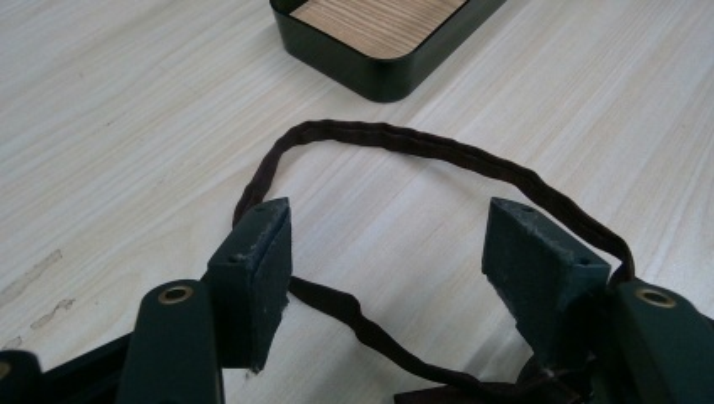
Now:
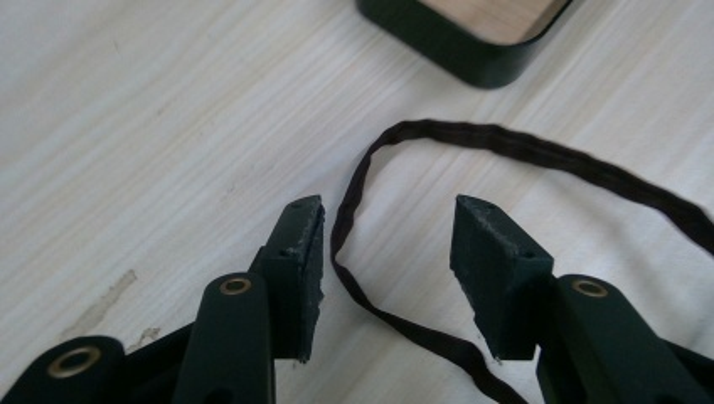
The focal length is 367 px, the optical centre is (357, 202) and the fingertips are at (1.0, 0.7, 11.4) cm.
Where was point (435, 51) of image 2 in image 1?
[343, 76]
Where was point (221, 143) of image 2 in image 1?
[158, 146]
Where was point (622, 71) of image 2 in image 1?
[494, 89]
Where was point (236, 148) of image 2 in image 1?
[170, 150]
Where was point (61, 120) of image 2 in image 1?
[20, 130]
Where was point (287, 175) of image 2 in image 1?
[210, 170]
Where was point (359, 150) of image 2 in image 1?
[273, 149]
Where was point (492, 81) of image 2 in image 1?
[389, 96]
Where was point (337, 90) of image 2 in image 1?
[261, 105]
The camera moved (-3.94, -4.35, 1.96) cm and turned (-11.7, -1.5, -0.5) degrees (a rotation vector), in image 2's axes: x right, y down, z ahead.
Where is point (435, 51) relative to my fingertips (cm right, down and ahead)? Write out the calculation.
Match in image 1: (343, 76)
Lens distortion: small
Corrected for the turn = (343, 76) rotated by (11.7, 1.5, 0.5) degrees = (353, -15)
Disparity in x = 353 - 435 = -82 px
Pixels from centre = 353 - 357 = -4 px
Depth = (focal length · move right - pixels from centre · move ahead) / disparity = (367 · (-3.94) - (-4) · 1.96) / (-82) = (-1445.98 - (-7.84)) / (-82) = -1438.14 / (-82) = 17.5 cm
Right of the camera = (x - centre x) · depth / focal length = (435 - 357) · 17.5 / 367 = 3.7 cm
Down from the camera = (y - centre y) · depth / focal length = (51 - 202) · 17.5 / 367 = -7.2 cm
Offset = (right, down, depth) - fingertips = (3.7, -7.2, 17.5) - (1.0, 0.7, 11.4) = (2.7, -7.9, 6.1) cm
Would the fingertips close on that exact spot? no
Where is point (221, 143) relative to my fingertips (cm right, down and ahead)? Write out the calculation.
Match in image 1: (158, 146)
Lens distortion: small
Corrected for the turn = (158, 146) rotated by (11.7, 1.5, 0.5) degrees = (161, 65)
Disparity in y = 65 - 143 = -78 px
Pixels from centre = 65 - 202 = -137 px
Depth = (focal length · move down - pixels from centre · move ahead) / disparity = (367 · (-4.35) - (-137) · 1.96) / (-78) = (-1596.45 - (-268.52)) / (-78) = -1327.93 / (-78) = 17.0 cm
Right of the camera = (x - centre x) · depth / focal length = (221 - 357) · 17.0 / 367 = -6.3 cm
Down from the camera = (y - centre y) · depth / focal length = (143 - 202) · 17.0 / 367 = -2.7 cm
Offset = (right, down, depth) - fingertips = (-6.3, -2.7, 17.0) - (1.0, 0.7, 11.4) = (-7.3, -3.4, 5.6) cm
Would the fingertips close on that exact spot? no
